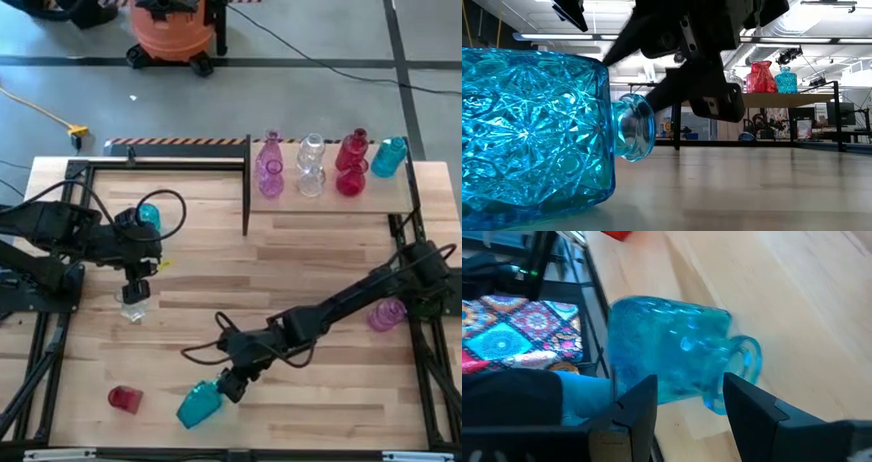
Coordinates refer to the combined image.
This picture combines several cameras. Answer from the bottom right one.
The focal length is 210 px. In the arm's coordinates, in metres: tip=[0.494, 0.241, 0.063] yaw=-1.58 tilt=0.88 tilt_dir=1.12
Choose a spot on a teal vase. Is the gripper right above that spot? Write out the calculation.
Teal vase: pixel (667, 353)
Where the gripper would land: (747, 371)
Gap right in the image ≈ -0.029 m
Gap up in the image ≈ 0.014 m
Image right, in the arm's axes = (cos(yaw), sin(yaw)) = (cos(-1.58), sin(-1.58)) = (-0.009, -1.000)
Image up, in the arm's axes = (-sin(yaw), cos(yaw)) = (1.000, -0.009)
Move = gap right × image right + gap up × image up = -0.029 × (-0.009, -1.000) + 0.014 × (1.000, -0.009) = (0.014, 0.029) m
Goal = tip + move = (0.494, 0.241) + (0.014, 0.029) = (0.508, 0.270) m
Distance to move = √(0.014² + 0.029²) = 0.032 m
Lined up (within 0.02 m)? 0.032 ≥ 0.02, so no
